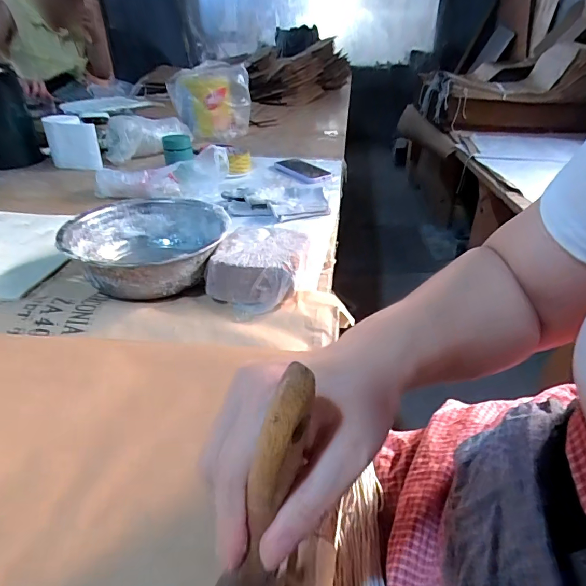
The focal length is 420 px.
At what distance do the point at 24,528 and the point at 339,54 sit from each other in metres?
2.457

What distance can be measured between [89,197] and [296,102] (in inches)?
46.85

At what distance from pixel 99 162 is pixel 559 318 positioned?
3.860 feet

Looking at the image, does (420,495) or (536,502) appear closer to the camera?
(536,502)

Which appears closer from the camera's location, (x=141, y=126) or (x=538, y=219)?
(x=538, y=219)

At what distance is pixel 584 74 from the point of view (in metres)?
1.701

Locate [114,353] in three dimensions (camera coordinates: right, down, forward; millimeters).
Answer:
(-187, 64, 437)

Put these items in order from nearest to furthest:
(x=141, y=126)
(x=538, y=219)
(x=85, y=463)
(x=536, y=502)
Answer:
(x=536, y=502) < (x=538, y=219) < (x=85, y=463) < (x=141, y=126)

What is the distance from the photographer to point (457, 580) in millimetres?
280

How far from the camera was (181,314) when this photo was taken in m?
0.520

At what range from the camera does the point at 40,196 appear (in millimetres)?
929

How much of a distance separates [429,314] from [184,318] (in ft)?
1.094

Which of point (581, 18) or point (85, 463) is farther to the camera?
point (581, 18)

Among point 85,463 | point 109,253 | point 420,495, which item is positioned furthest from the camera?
point 109,253

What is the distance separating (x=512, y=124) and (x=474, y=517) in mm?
1955

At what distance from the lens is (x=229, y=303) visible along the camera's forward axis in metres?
0.536

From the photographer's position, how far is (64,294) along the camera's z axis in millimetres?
547

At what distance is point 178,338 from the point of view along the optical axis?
46.8cm

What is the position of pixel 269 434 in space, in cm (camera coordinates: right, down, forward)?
(-0.9, 5.2, 15.2)

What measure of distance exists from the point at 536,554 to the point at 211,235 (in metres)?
0.539

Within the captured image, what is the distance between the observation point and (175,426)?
35.7 centimetres

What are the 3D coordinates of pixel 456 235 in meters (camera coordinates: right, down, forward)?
(0.866, -0.306, 2.207)

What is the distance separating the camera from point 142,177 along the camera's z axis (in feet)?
2.874
